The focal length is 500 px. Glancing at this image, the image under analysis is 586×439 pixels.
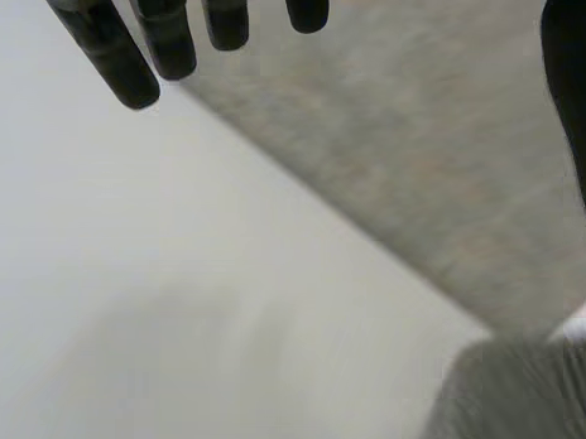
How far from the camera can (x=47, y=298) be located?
37.8cm

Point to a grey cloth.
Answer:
(574, 433)

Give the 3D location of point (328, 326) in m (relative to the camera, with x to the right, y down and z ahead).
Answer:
(0.033, 0.097, 0.450)

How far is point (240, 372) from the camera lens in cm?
39.8

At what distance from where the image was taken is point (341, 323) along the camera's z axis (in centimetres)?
45.6

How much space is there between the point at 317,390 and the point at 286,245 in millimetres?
140

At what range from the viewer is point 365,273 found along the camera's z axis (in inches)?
19.77

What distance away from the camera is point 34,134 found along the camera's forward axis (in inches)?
17.76

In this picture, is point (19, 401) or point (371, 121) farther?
point (371, 121)

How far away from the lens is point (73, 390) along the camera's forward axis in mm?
350

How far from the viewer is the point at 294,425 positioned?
1.276ft

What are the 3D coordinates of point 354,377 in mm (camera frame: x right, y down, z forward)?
(54, 139, 429)

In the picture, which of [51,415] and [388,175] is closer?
[51,415]

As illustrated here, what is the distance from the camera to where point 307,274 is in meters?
0.474

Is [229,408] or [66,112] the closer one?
[229,408]

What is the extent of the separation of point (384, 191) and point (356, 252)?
72 millimetres

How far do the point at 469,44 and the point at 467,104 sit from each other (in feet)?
0.183

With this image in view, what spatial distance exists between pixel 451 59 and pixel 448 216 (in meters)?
0.158
